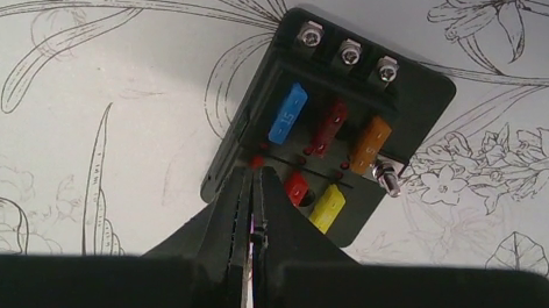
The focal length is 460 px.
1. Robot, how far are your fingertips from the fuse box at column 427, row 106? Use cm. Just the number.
7.7
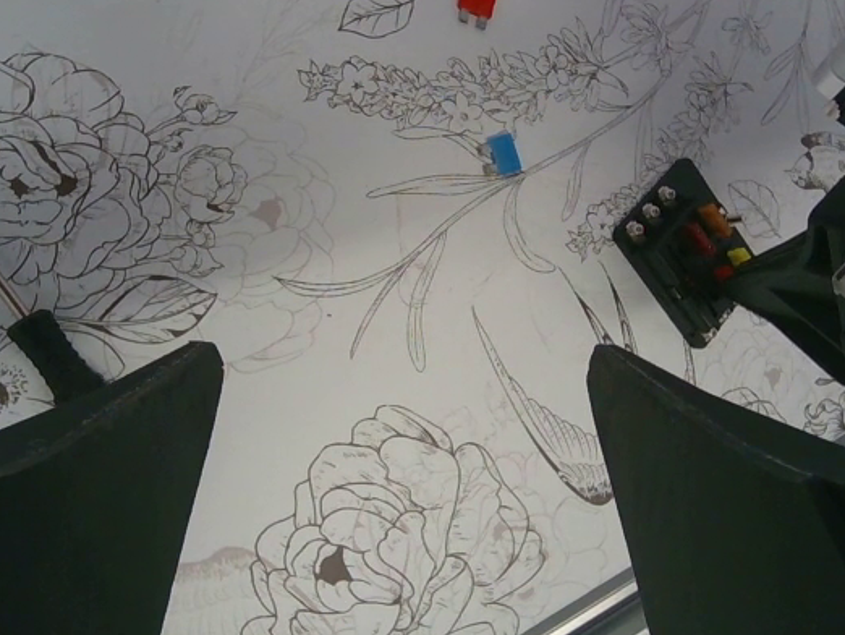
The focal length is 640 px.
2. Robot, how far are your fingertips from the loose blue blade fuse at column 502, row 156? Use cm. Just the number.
18.7
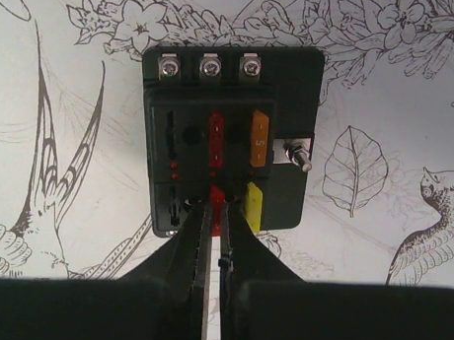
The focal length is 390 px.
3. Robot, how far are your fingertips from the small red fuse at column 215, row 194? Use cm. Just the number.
0.9
